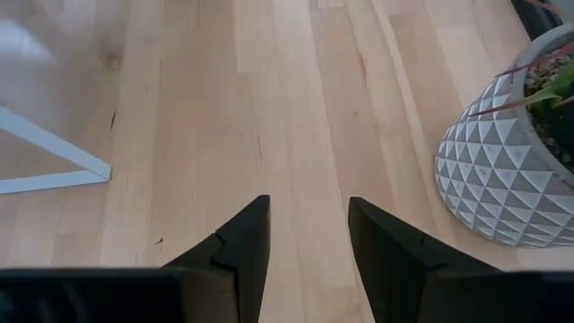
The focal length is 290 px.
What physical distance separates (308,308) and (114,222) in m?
0.202

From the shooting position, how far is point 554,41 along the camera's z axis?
0.572 ft

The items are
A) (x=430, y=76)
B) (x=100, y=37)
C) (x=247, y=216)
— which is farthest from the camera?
(x=100, y=37)

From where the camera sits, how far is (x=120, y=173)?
0.301m

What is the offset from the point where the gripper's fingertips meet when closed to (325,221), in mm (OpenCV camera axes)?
(26, 37, 159)

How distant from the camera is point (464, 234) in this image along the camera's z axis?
10.05 inches

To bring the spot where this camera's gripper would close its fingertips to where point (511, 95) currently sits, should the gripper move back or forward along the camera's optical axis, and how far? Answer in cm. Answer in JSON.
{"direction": "forward", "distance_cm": 6.1}

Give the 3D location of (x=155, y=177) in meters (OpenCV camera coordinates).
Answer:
(-0.133, 0.017, 0.296)

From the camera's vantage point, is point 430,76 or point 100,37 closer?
point 430,76

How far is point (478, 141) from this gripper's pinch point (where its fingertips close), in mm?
154

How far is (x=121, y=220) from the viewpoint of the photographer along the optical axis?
0.930 ft

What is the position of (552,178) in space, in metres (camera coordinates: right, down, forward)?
(0.142, 0.009, 0.153)

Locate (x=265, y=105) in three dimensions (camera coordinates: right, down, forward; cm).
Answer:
(-2.2, -6.0, 31.7)

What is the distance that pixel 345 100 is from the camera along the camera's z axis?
1.023 feet

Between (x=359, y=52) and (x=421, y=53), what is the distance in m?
0.070

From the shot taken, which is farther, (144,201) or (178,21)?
(178,21)

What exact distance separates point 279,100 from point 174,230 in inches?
6.67

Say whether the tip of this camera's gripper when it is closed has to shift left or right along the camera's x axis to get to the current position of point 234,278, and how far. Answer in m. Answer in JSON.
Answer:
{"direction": "left", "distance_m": 0.021}

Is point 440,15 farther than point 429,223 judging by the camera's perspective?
Yes

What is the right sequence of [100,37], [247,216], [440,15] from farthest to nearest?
1. [100,37]
2. [440,15]
3. [247,216]

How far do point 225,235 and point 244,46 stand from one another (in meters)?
0.317

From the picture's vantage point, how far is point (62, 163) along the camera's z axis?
0.310 meters

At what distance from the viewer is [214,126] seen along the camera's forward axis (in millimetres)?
313

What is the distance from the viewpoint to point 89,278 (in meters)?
0.034

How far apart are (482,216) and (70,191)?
0.382 metres

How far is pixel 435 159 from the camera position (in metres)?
0.275

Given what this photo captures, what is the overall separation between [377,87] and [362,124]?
4.8 cm
